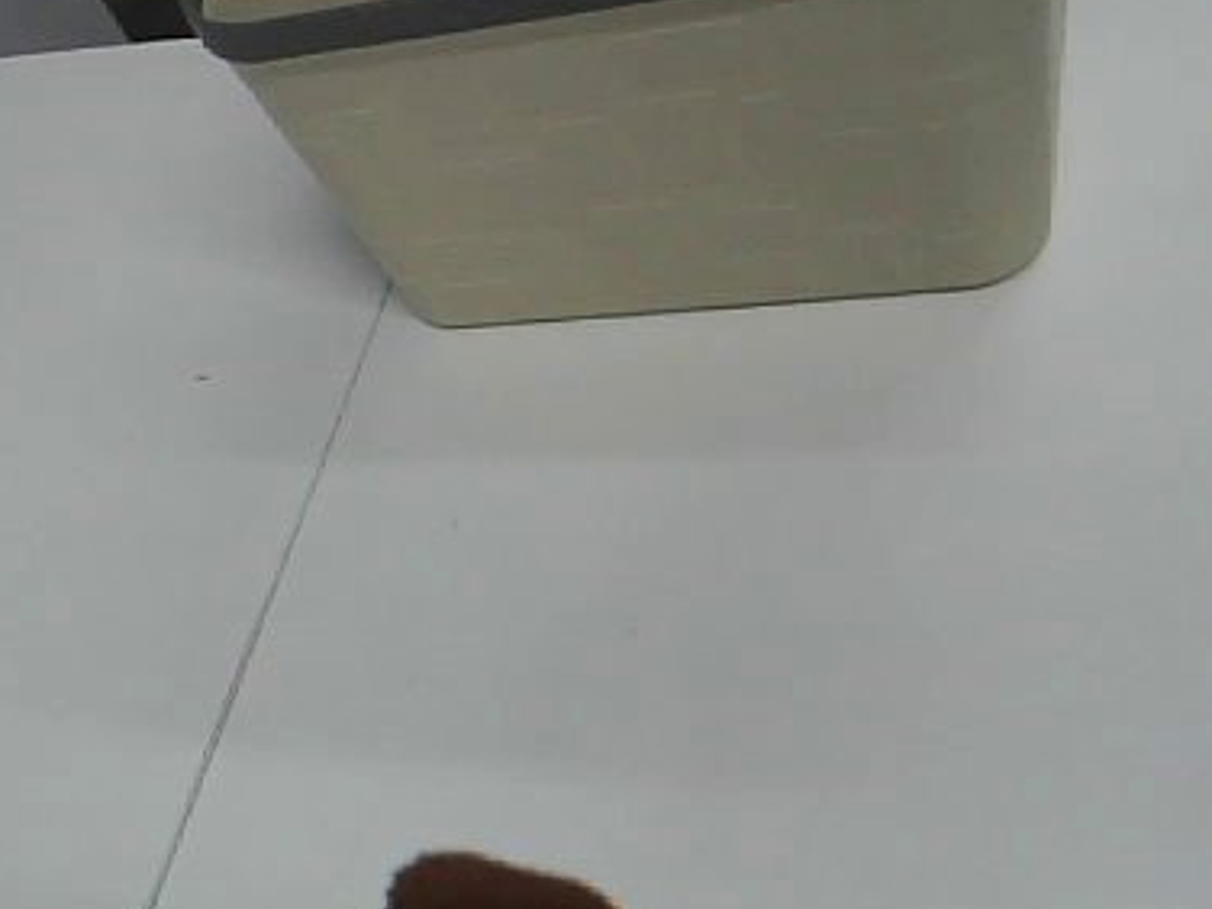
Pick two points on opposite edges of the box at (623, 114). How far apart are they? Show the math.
Real size ≈ 32.7 cm
Edge pixels: (269, 114), (1055, 114)
Size in the image = 1055 − 269 = 786 px
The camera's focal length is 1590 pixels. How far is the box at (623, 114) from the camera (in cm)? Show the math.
Distance = focal length × real size / size in the image = 1590 × 32.7 / 786 = 66.1 cm
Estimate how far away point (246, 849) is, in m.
0.702
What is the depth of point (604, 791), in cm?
65.1
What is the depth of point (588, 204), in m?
0.709
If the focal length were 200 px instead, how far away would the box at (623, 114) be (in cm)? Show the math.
Distance = focal length × real size / size in the image = 200 × 32.7 / 786 = 8.3 cm
